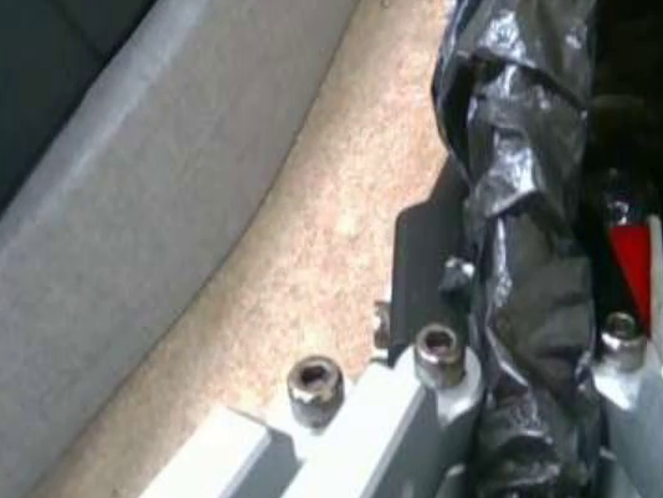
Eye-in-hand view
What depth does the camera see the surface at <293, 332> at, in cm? About 57.1 cm.
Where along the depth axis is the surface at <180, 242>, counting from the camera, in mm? About 589 mm.
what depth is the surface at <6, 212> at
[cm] About 49.4 cm.
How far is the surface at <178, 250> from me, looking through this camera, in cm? About 59.0 cm.
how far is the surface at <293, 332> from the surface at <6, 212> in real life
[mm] About 238 mm.
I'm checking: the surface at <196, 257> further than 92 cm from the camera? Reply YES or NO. NO.
